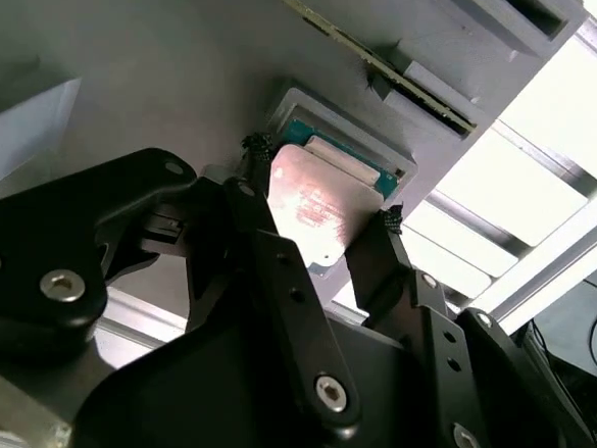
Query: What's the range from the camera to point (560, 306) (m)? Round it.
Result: 1.16 metres.
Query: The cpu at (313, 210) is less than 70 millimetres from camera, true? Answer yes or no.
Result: No.
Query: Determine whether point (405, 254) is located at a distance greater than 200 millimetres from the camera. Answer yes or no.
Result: No.
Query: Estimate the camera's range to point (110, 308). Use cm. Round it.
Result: 22 centimetres.
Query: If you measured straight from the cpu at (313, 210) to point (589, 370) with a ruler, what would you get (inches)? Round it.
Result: 63 inches.
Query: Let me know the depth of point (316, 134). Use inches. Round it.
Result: 5 inches.
